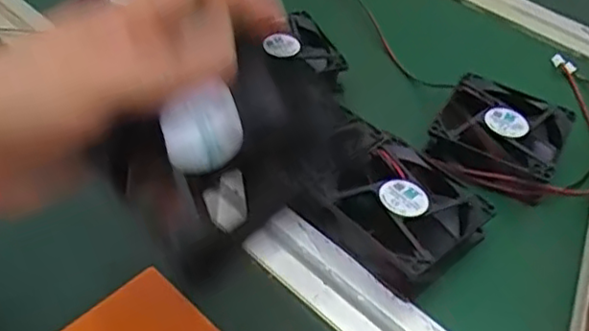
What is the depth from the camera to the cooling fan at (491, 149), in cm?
44.3
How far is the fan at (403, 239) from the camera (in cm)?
39.1
